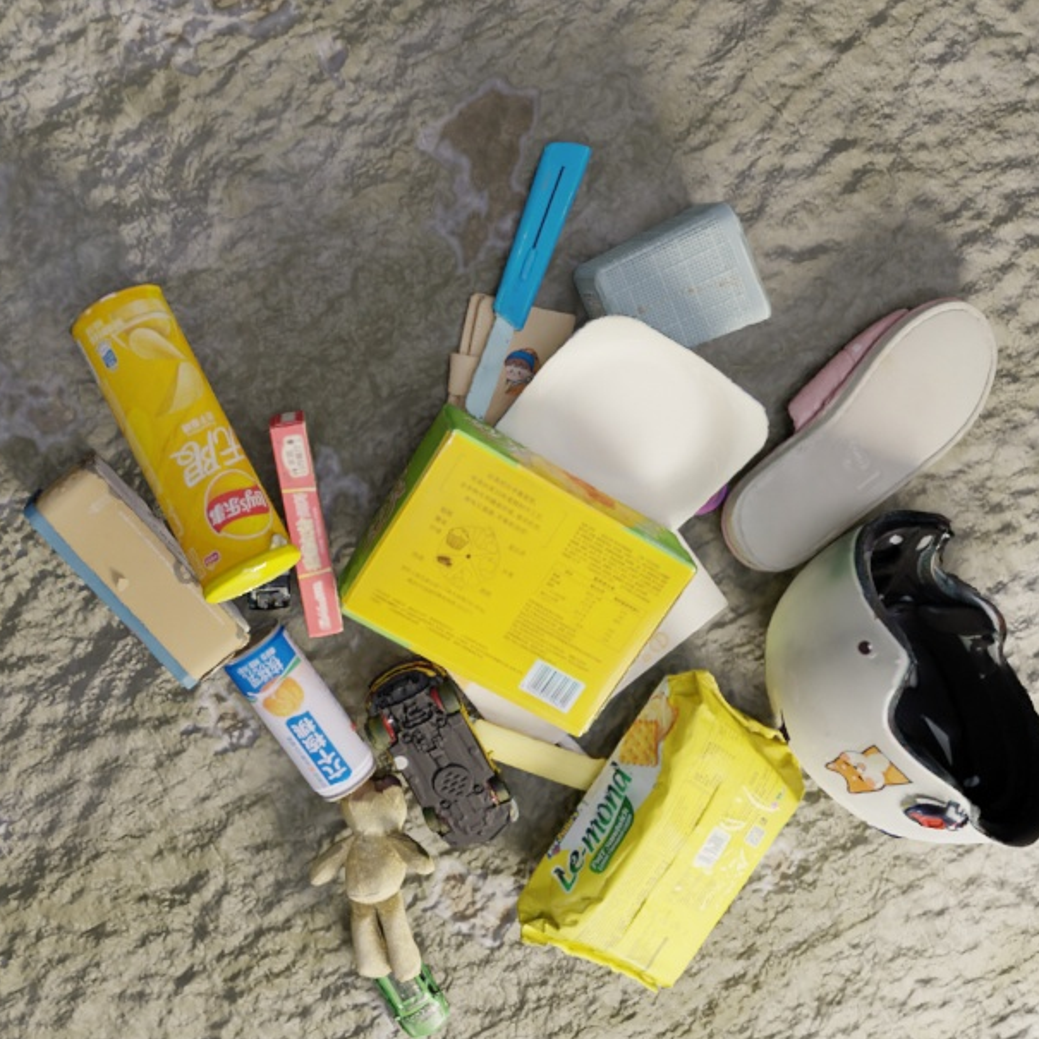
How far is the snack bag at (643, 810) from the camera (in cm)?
122.5
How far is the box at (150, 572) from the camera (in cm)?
109.8
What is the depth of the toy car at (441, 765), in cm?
115.9
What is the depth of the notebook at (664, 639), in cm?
120.4
